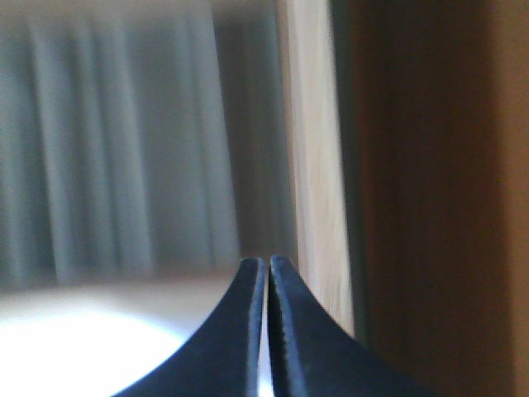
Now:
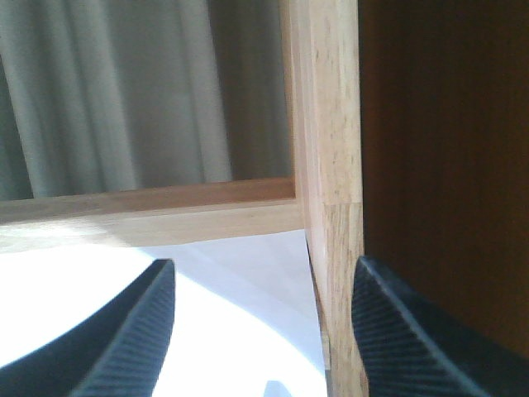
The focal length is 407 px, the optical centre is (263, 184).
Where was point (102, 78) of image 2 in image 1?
[128, 174]
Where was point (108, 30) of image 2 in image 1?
[138, 134]
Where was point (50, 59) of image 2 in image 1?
[83, 157]
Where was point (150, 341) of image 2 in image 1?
on the gripper
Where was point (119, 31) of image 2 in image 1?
[147, 136]
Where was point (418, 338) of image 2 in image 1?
on the gripper
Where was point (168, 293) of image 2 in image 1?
on the gripper
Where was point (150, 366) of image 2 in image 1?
on the gripper
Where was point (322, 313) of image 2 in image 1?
hidden
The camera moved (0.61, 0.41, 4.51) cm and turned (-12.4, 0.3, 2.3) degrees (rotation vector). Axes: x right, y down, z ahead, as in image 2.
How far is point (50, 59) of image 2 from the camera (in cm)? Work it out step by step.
Match in image 1: (83, 157)
Lens distortion: small
Without the rotation = (83, 157) rotated by (12.4, -0.3, -2.3) degrees = (71, 73)
Disparity in x = 71 - 50 = 21 px
Pixels from centre = 71 - 263 = -192 px
Depth = (focal length * move right - pixels from centre * move ahead) / disparity = (407 * 0.61 - (-192) * 4.51) / 21 = (248.27 - (-865.92)) / 21 = 1114.19 / 21 = 53.1 cm
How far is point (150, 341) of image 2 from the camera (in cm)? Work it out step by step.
Match in image 1: it moves with the camera, so can't triangulate
Depth by eye: about 9.2 cm
